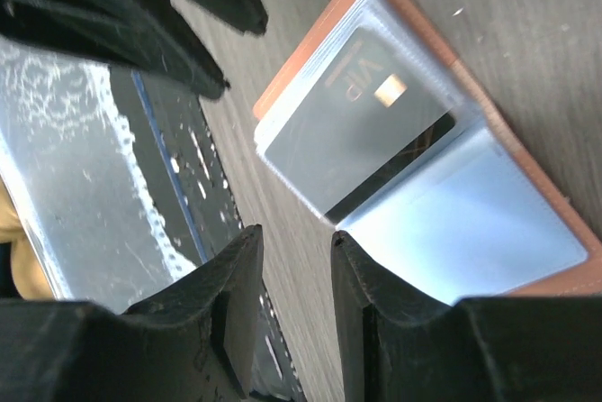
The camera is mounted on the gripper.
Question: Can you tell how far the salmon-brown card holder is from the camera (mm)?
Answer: ~141 millimeters.

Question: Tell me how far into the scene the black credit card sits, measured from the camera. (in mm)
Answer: ~166 millimeters.

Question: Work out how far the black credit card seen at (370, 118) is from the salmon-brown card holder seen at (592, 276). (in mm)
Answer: ~102 millimeters.

